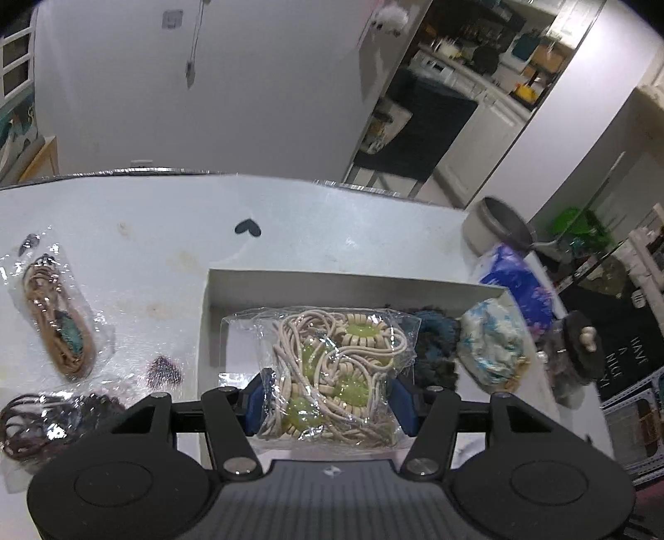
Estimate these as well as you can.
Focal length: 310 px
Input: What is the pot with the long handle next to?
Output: It is next to a shiny blue and white packet on the table.
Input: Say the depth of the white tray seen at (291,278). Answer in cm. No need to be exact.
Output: 24cm
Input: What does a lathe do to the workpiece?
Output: Spins it against a cutting tool
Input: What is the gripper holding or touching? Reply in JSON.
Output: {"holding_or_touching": "clear plastic bag with cream cord and green round pieces"}
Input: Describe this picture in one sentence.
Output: A black gripper reaches over a white table toward a clear bag of cream cord with green round pieces in a white box, with other small bagged items nearby and a kitchen in the background.
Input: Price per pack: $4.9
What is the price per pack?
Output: The price per pack is $4.9.
